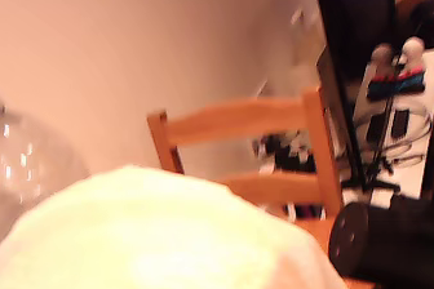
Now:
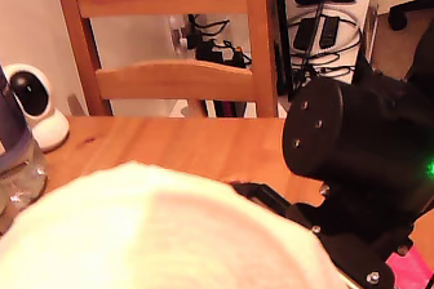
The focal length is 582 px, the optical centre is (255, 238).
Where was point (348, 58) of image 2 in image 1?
[420, 147]
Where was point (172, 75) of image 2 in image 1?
[248, 187]
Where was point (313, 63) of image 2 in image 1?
[385, 156]
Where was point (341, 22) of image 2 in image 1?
[411, 114]
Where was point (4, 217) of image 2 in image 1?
out of view
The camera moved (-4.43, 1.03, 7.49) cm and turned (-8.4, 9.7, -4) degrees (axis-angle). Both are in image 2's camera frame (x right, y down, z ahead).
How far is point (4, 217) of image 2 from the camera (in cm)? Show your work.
Match in image 1: out of view, so can't triangulate
Depth: about 57.0 cm
